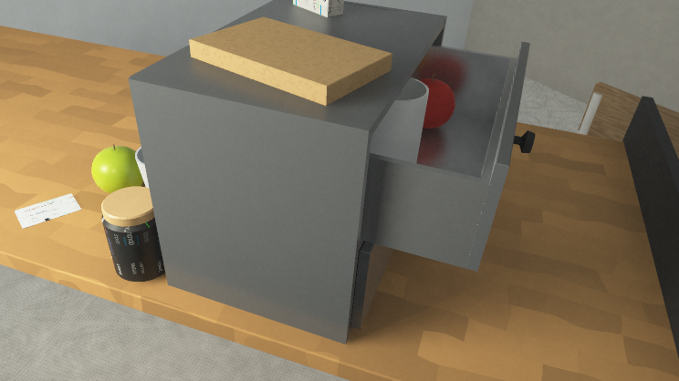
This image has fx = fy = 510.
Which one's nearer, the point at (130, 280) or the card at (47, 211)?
the point at (130, 280)
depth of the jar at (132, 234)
629 mm
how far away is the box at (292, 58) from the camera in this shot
532 mm
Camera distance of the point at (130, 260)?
652 mm
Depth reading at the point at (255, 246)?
581 mm
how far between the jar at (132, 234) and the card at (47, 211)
263 mm
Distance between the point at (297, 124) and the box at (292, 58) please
95 mm
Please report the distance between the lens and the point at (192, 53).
570 mm
